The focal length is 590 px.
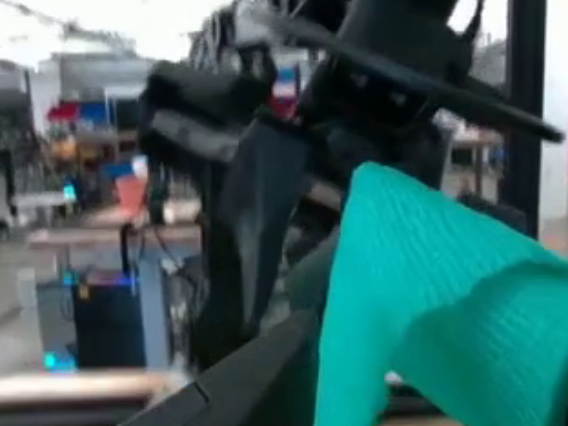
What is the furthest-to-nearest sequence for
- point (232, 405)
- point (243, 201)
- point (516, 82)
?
point (516, 82) > point (243, 201) > point (232, 405)

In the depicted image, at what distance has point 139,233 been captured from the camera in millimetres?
2218

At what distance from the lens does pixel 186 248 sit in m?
2.216

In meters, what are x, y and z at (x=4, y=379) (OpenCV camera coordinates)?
(-0.386, 0.234, 0.881)

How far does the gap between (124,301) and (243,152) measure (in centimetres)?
224.7

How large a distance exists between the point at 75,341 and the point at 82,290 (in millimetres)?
222

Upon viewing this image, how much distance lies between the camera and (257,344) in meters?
0.087

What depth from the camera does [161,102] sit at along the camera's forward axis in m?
0.268

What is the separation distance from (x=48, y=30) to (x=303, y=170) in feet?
17.658

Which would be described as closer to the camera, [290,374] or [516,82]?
[290,374]

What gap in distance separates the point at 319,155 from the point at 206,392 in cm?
19.9

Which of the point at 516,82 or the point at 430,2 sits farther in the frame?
the point at 516,82

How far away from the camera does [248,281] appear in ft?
0.782

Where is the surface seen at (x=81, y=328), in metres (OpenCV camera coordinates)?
(-0.801, 0.466, 2.495)

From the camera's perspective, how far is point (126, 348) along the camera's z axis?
2409mm

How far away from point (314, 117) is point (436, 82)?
0.206 ft

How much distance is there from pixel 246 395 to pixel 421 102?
200mm

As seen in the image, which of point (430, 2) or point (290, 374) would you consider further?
point (430, 2)

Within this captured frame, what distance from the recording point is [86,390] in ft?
2.664

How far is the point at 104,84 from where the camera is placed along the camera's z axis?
522.9 centimetres

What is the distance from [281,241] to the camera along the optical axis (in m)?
0.240

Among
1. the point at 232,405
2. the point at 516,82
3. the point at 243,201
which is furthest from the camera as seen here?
the point at 516,82

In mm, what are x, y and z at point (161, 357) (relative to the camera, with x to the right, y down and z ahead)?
(-458, 553, 2326)
